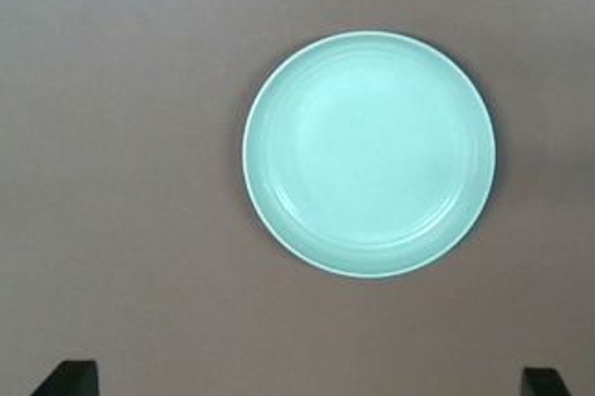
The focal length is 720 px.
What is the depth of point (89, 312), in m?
0.619
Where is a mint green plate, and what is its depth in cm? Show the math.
Position in the image: (369, 135)
Edge pixels: (244, 154), (494, 154)
Apparent size = 494 − 244 = 250 px
Actual size ≈ 19.9 cm
Depth = focal length × actual size ÷ apparent size = 720 × 19.9 ÷ 250 = 57.3 cm
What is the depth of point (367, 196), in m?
0.593
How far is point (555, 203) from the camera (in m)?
0.599
